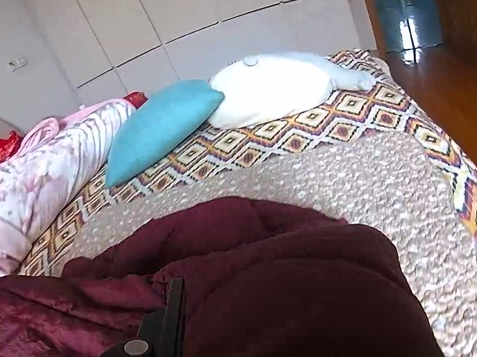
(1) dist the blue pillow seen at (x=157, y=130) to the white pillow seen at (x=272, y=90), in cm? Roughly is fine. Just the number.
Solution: 36
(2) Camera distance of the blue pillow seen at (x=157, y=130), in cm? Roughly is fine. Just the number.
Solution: 90
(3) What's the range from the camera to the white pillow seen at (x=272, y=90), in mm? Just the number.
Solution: 808
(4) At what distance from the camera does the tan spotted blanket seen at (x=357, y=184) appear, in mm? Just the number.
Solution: 493
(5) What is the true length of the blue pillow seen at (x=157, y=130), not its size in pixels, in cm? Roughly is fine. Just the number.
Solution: 43
